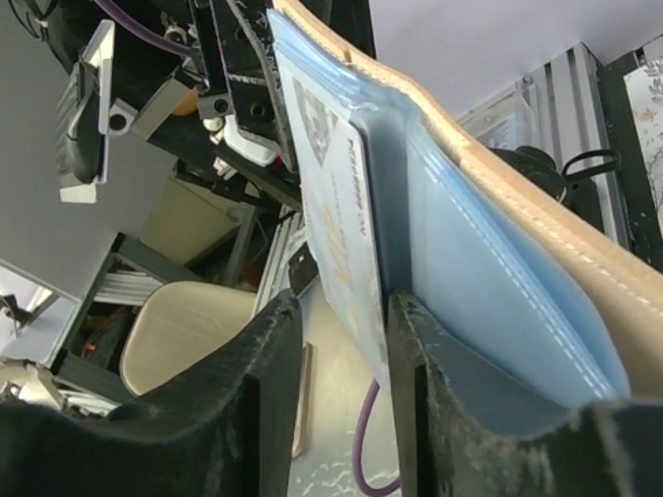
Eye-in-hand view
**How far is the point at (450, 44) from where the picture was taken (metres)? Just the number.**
0.691

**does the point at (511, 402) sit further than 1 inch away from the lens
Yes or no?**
yes

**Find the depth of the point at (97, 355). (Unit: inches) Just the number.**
98.9

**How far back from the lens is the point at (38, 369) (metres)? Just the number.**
1.059

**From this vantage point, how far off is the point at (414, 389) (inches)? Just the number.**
3.6

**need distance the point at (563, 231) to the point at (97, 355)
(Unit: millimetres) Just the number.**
2668

